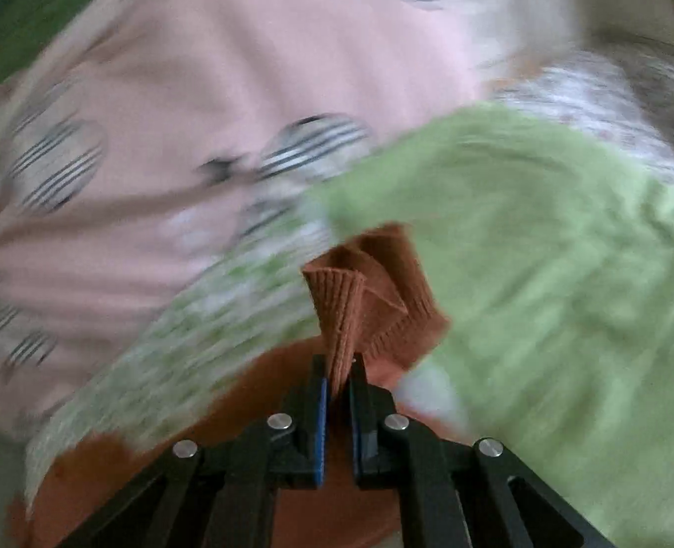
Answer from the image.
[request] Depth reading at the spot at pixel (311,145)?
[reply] 36.7 cm.
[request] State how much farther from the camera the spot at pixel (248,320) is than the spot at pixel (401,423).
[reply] 25.3 cm.
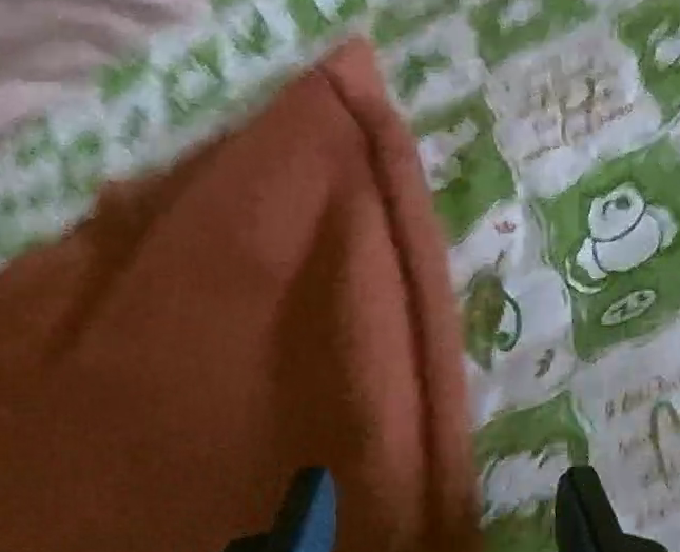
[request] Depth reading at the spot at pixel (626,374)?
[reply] 13.8 cm.
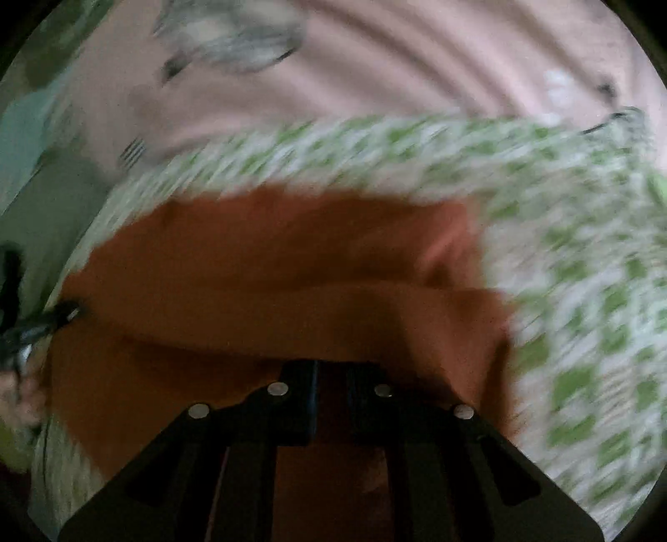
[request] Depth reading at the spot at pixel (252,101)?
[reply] 26.7 cm.
